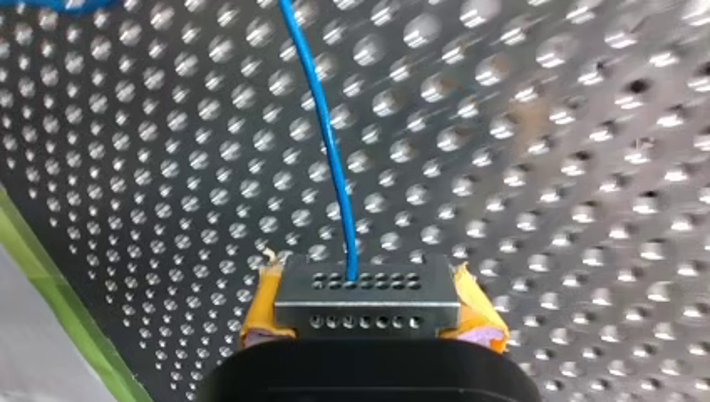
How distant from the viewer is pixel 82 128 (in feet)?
0.84

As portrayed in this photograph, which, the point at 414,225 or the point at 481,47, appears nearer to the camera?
the point at 481,47

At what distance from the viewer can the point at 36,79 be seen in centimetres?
24.9

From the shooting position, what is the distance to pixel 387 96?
0.19 metres

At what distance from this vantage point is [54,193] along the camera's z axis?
293 mm

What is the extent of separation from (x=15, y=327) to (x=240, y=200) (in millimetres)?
313

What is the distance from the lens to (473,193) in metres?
0.20

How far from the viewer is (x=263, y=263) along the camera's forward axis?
0.26m

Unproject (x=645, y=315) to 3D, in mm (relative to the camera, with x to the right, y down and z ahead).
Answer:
(114, 40, 201)

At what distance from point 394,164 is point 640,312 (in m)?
0.11

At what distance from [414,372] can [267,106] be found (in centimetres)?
15.6

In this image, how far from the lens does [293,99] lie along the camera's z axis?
204 millimetres

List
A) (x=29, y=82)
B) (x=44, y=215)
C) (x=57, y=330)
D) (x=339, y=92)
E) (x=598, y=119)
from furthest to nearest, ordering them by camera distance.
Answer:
(x=57, y=330) → (x=44, y=215) → (x=29, y=82) → (x=339, y=92) → (x=598, y=119)

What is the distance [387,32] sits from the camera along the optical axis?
177 mm

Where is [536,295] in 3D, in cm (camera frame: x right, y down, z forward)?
(7.6, 3.4, 21.4)

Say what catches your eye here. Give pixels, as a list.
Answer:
- thin blue cable (330, 143)

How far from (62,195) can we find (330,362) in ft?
0.88

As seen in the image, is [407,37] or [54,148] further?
[54,148]
